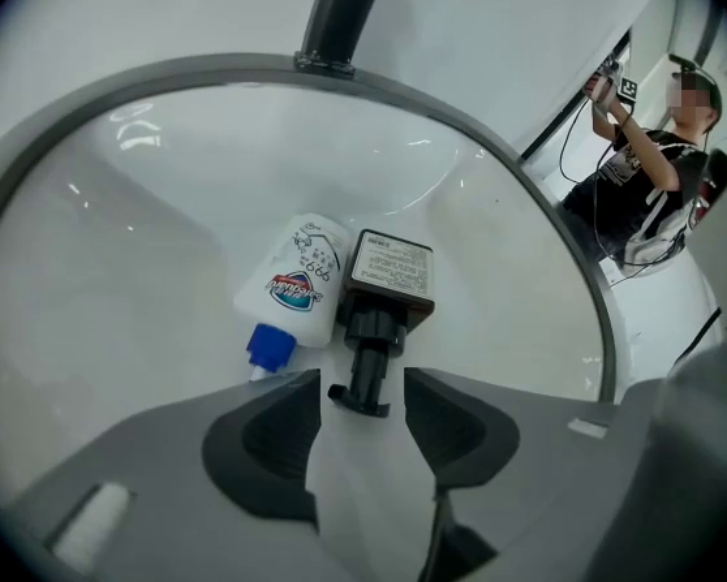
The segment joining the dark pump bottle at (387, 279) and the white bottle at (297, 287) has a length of 7 centimeters.
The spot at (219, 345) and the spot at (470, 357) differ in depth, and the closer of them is the spot at (219, 345).
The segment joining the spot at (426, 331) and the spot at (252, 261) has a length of 19 centimeters.
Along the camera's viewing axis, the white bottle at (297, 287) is 13 centimeters out.
